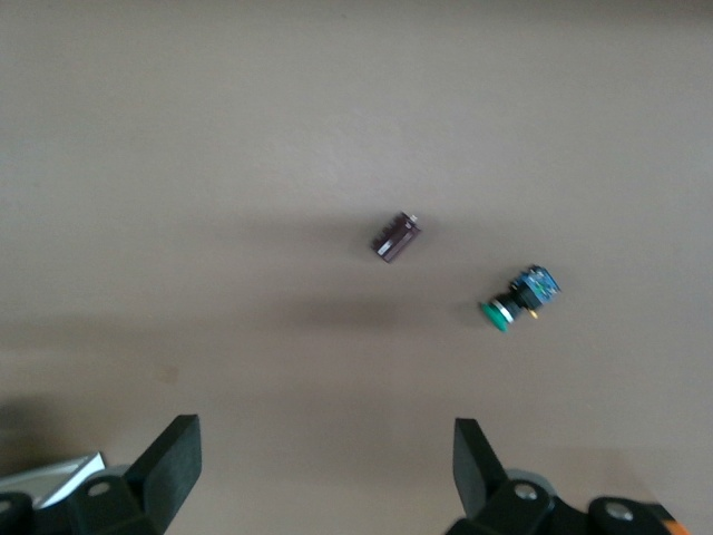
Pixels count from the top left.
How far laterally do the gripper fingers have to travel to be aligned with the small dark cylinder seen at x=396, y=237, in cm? right 5.2 centimeters
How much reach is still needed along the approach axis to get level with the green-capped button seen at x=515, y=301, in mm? 303 millimeters
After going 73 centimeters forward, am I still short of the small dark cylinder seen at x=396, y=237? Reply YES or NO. NO
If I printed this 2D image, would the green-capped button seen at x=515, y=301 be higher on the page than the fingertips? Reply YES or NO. YES
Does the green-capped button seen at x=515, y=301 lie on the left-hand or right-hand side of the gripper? right
